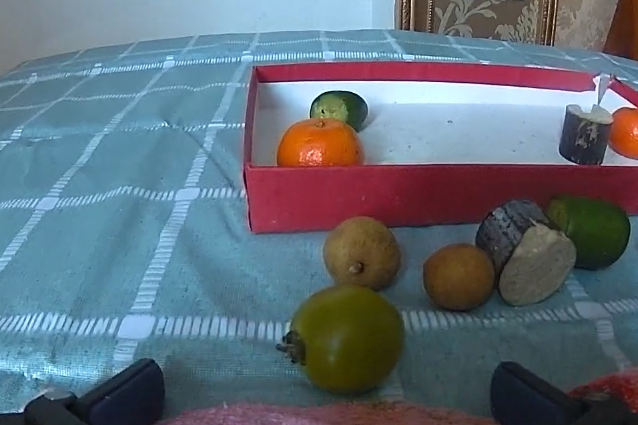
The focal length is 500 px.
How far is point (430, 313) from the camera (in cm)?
18.2
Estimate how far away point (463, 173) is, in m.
0.215
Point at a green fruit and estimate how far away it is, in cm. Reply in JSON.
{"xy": [347, 335], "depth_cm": 13.9}
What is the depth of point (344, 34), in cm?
63.3
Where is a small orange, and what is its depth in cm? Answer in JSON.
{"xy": [309, 142], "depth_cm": 23.7}
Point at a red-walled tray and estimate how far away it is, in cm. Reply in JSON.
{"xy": [458, 139], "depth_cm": 32.2}
